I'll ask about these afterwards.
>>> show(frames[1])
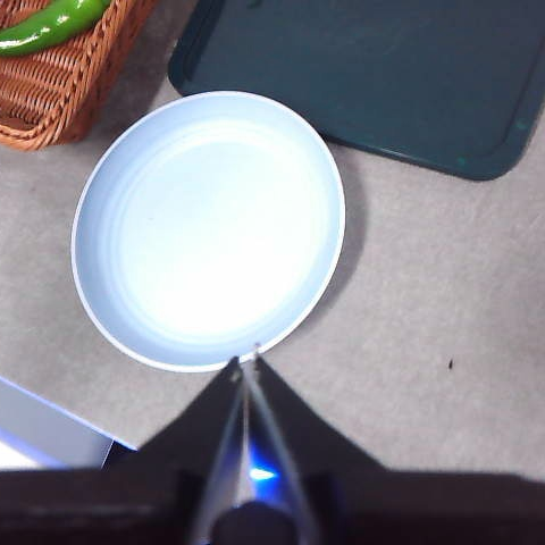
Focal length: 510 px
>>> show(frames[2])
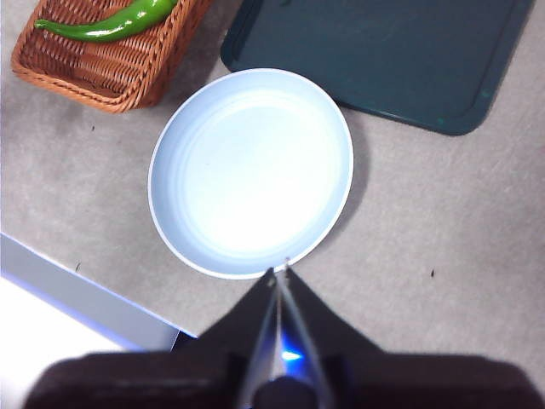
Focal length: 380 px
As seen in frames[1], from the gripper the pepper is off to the left.
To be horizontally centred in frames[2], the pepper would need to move right.
